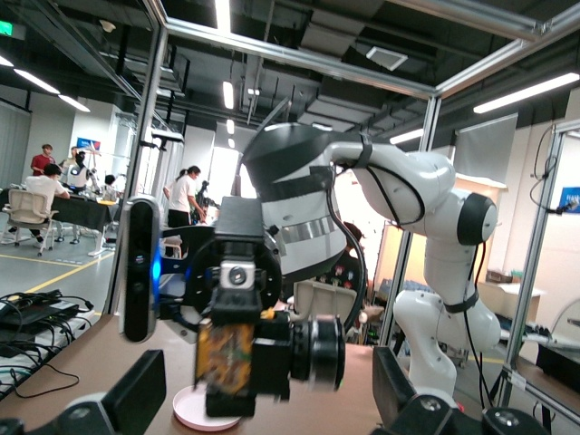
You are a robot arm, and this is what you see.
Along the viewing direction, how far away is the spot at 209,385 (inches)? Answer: The spot at 209,385 sits about 6.6in away.
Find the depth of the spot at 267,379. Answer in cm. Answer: The camera is 17.5cm from the spot at 267,379.
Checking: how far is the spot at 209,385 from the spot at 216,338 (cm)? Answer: Looks like 2.2cm.
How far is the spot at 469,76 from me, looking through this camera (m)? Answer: About 1.346m.
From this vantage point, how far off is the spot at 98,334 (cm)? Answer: Looks like 119.6cm.
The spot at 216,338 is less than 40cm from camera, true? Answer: Yes
